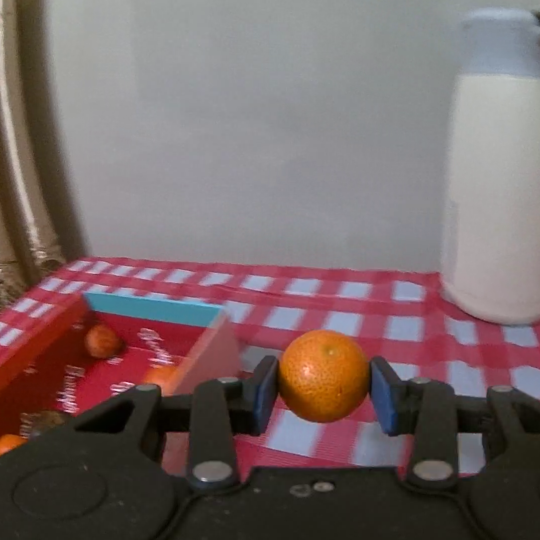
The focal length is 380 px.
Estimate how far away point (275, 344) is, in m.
0.316
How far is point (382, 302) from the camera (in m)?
0.358
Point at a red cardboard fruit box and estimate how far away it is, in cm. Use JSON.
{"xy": [189, 334], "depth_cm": 28.8}
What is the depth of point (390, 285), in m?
0.385
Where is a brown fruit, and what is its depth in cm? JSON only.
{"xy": [103, 343], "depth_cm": 29.5}
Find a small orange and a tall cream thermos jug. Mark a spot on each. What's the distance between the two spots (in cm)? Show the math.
Small orange: pixel (323, 370), depth ≈ 12.0 cm
Tall cream thermos jug: pixel (530, 117), depth ≈ 22.2 cm
Offset in the image plane ≈ 20.8 cm
Depth offset = 22.2 - 12.0 = 10.2 cm
Distance = √(offset in the image plane² + depth offset²) = √(20.8² + 10.2²) = 23.2 cm
